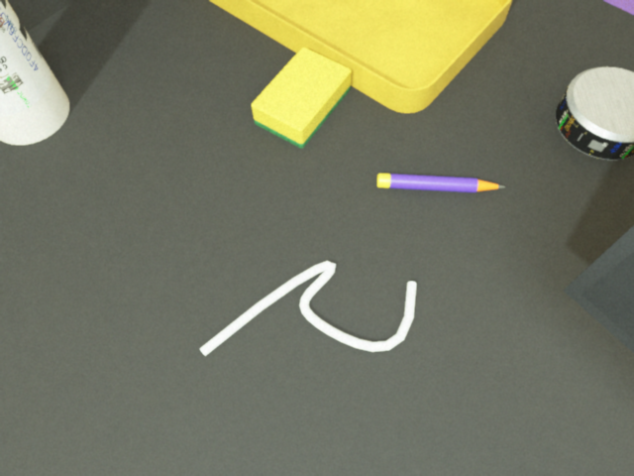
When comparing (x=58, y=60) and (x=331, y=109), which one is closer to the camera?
(x=331, y=109)

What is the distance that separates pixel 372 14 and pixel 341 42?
53 mm

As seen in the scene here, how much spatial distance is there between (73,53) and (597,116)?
20.11 inches

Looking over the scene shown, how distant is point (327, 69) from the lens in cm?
50.0

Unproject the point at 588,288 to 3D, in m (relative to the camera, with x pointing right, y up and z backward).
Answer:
(0.154, -0.028, -0.303)

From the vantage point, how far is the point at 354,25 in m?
0.562

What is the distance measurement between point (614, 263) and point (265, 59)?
0.391m

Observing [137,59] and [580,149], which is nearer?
[580,149]

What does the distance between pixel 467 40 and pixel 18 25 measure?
0.415m

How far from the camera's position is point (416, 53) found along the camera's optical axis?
54.3 cm

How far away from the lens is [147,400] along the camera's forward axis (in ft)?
1.295

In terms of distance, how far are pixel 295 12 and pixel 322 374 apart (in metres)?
0.384

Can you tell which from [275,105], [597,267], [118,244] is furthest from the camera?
[275,105]

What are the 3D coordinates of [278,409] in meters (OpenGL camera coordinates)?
(-0.028, -0.125, -0.391)

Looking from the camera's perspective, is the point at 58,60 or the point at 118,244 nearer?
the point at 118,244

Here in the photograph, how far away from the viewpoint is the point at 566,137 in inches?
19.23

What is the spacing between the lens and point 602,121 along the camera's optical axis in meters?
0.460

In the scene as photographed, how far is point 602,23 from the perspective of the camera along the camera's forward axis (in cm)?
56.2

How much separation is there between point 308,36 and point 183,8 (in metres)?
0.160

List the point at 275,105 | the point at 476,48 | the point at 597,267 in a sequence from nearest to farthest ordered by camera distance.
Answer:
1. the point at 597,267
2. the point at 275,105
3. the point at 476,48

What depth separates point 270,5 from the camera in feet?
1.892

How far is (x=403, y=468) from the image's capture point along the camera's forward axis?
0.371m

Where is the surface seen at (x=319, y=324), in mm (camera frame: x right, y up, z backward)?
(2, -67, -412)
